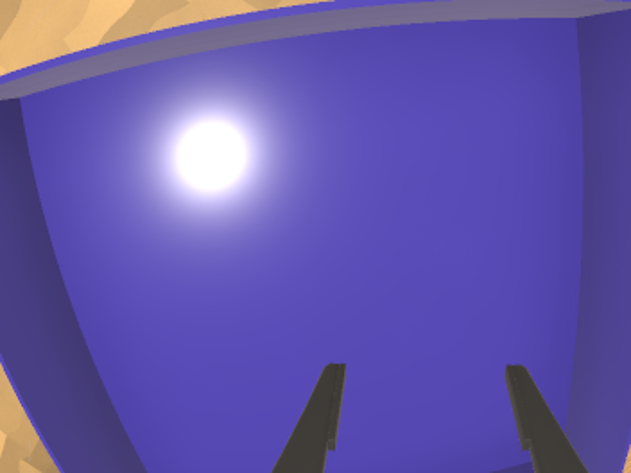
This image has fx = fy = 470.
From where this photo was taken, how far away is the bin near (319,244), in meters? Answer in JSON. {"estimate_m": 0.185}
the depth at pixel (515,244), in meters? Answer in JSON. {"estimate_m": 0.185}
Compare the depth of pixel (17,154) and pixel (359,409); which is closer to the camera? Answer in JSON. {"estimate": "pixel (17,154)"}
Please tell me the depth of pixel (558,416) as seen from the camera. In meters, please. Answer in JSON. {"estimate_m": 0.217}
I wonder if pixel (570,312) is further away from the camera than pixel (395,36). Answer in JSON. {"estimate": true}
What is the depth value of pixel (441,160), in meters? Answer in JSON. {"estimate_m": 0.174}
